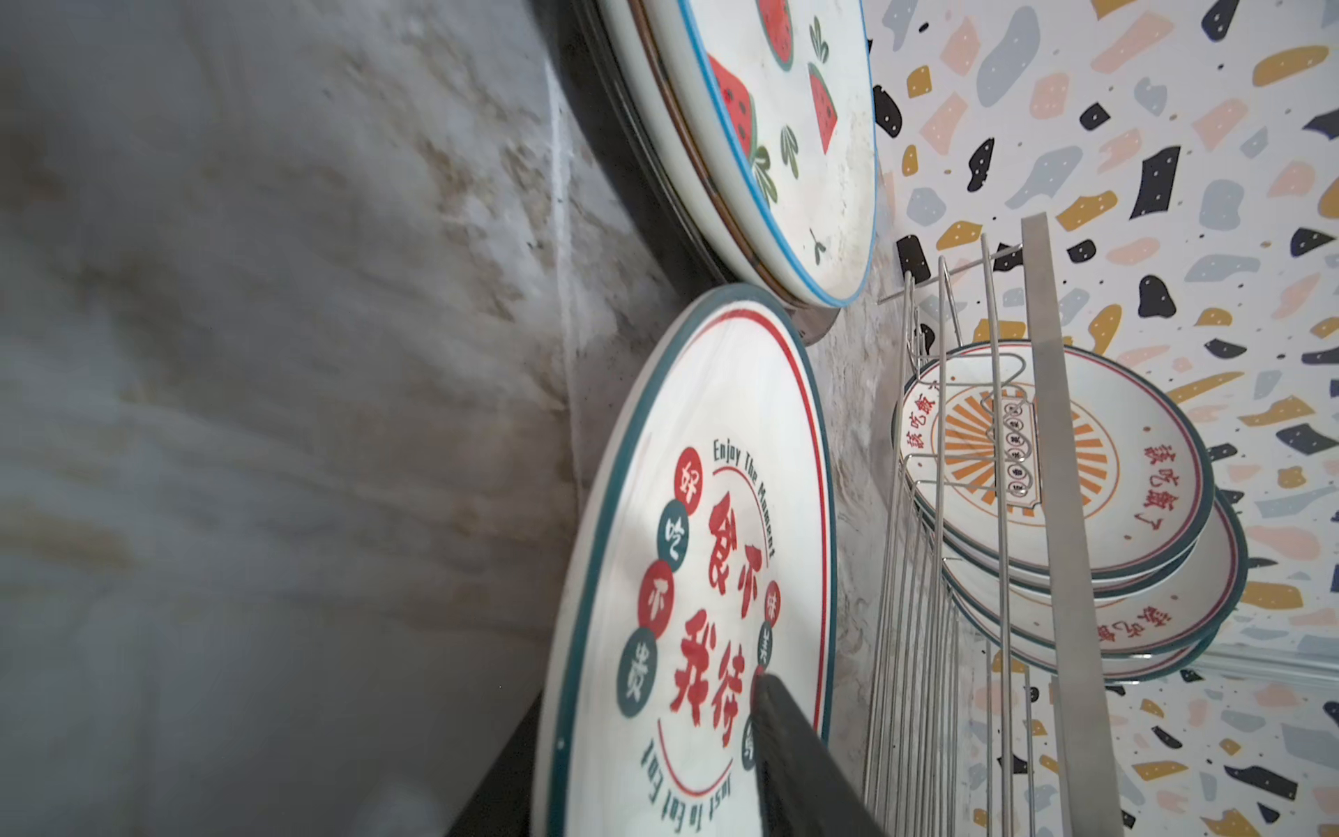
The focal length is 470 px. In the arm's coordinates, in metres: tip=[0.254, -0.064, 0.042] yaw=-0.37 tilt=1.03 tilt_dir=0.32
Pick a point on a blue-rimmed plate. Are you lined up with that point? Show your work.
Blue-rimmed plate: at (694, 605)
Where the gripper would land if it went straight down: (611, 697)
Offset right in the image ≈ 0.038 m
Offset up in the image ≈ 0.012 m
Image right, in the arm's axes = (cos(yaw), sin(yaw)) = (cos(-0.37), sin(-0.37)) = (0.932, -0.362)
Image up, in the arm's axes = (-sin(yaw), cos(yaw)) = (0.362, 0.932)
Move = offset right · image right + offset up · image up = 0.038 · (0.932, -0.362) + 0.012 · (0.362, 0.932) = (0.040, -0.003) m
New position = tip + move = (0.254, -0.064) + (0.040, -0.003) = (0.294, -0.067) m
Length of the move = √(0.040² + (-0.003)²) = 0.040 m
Lined up (within 0.02 m)? 0.040 ≥ 0.02, so no
